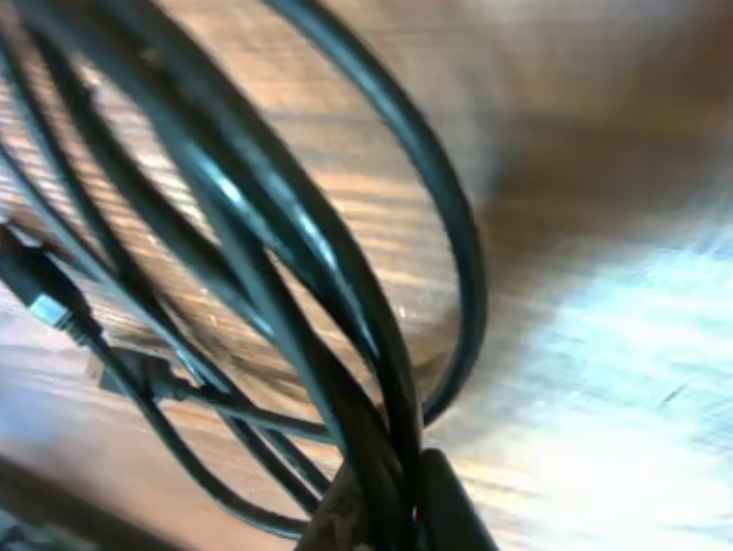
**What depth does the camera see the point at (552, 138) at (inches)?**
roughly 3.2 inches

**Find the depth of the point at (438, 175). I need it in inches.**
roughly 3.4 inches

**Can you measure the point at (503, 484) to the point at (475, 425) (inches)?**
roughly 0.9 inches

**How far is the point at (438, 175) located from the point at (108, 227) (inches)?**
roughly 4.3 inches

